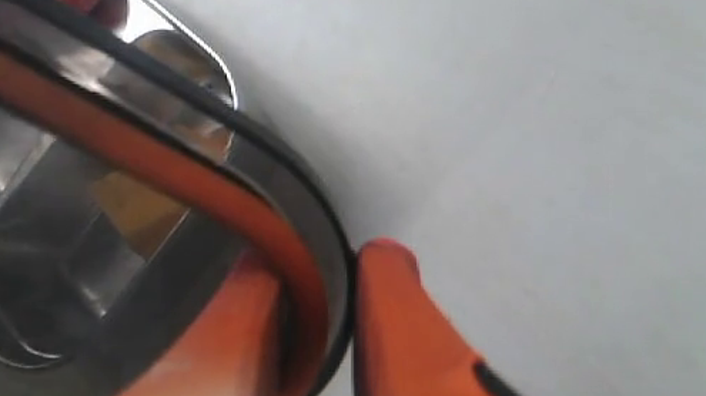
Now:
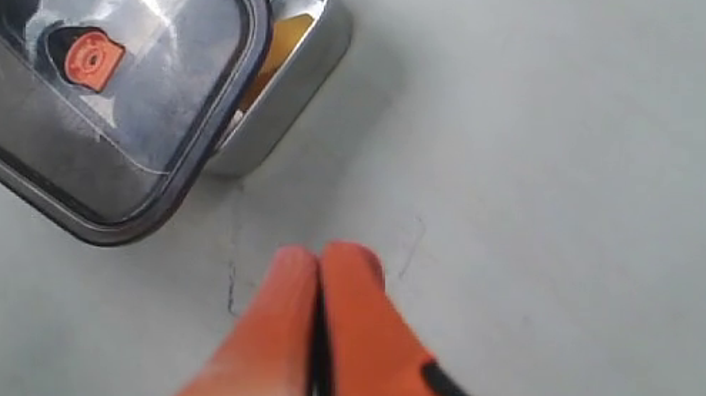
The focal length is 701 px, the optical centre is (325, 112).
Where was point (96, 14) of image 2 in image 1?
moved
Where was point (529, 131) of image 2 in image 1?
[602, 202]
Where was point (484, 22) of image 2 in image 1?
[533, 53]
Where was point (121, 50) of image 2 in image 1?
moved
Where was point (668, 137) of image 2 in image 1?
out of view
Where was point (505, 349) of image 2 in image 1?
out of view
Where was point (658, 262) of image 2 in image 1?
out of view
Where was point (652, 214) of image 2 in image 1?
out of view
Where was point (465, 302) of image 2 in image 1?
out of view
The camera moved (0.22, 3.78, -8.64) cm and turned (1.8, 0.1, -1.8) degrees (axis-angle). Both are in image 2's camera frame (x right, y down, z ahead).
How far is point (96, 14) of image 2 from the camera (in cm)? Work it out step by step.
Same point in image 1: it moved, so can't triangulate
Depth by eye ≈ 37.0 cm
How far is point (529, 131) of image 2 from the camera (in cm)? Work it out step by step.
Same point in image 1: (602, 202)
Lens distortion: small
Corrected for the turn = (602, 202) rotated by (-1.8, -0.1, 1.8) degrees = (599, 233)
Shift in y = 233 - 131 = 102 px
Pixels from centre = 233 - 112 = 121 px
Depth = (focal length * move down - pixels from centre * move ahead) / shift = (701 * 3.78 - 121 * (-8.64)) / 102 = (2649.78 - (-1045.44)) / 102 = 3695.22 / 102 = 36.2 cm
